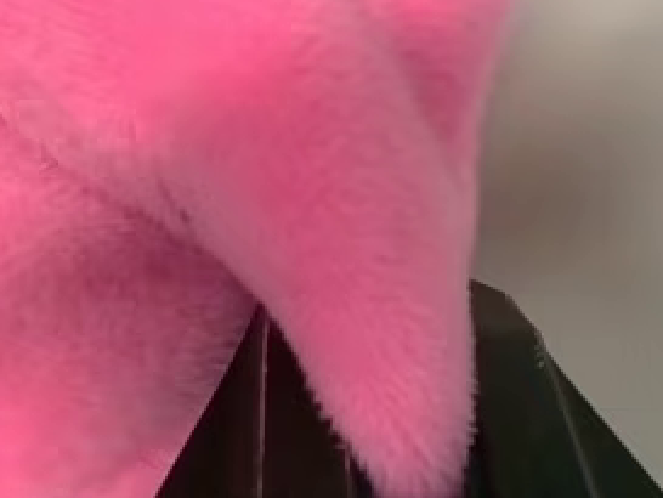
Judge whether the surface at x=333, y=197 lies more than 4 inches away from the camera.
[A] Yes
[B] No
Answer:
[B] No
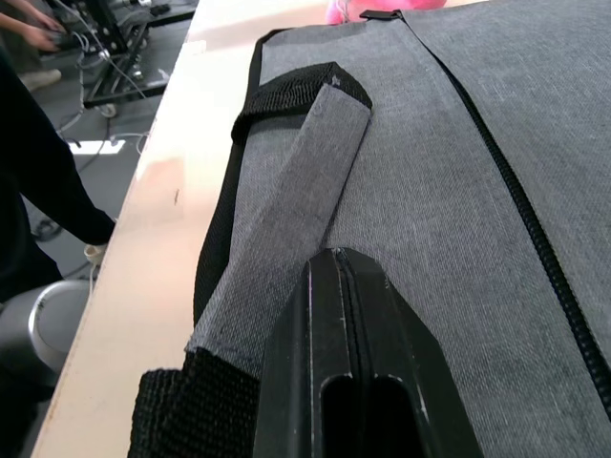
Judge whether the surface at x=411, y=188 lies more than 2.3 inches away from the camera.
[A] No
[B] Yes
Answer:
[B] Yes
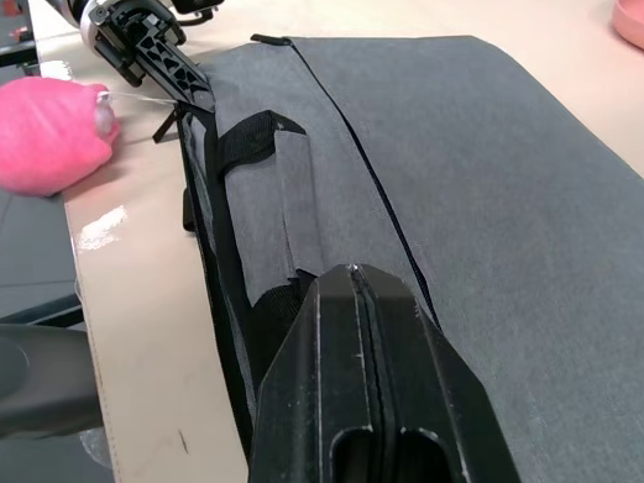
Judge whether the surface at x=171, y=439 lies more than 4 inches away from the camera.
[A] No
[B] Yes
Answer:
[B] Yes
